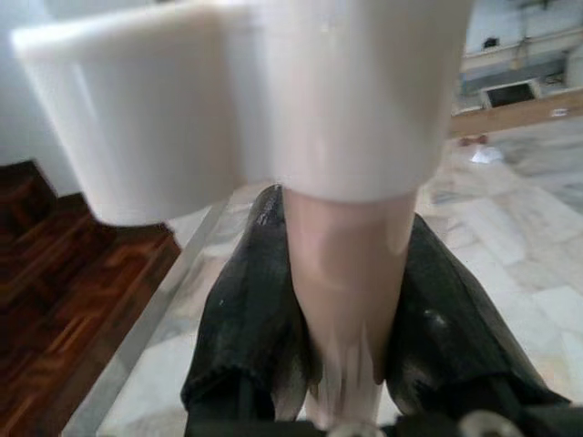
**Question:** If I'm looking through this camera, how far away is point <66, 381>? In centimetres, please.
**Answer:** ~84.8 centimetres

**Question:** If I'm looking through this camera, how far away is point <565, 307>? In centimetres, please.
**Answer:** ~82.1 centimetres

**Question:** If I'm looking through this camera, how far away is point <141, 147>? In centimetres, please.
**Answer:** ~6.2 centimetres

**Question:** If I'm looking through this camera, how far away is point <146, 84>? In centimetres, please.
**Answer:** ~5.8 centimetres

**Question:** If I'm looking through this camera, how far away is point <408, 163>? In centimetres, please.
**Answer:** ~6.6 centimetres

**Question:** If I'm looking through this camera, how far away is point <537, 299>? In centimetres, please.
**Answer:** ~85.1 centimetres

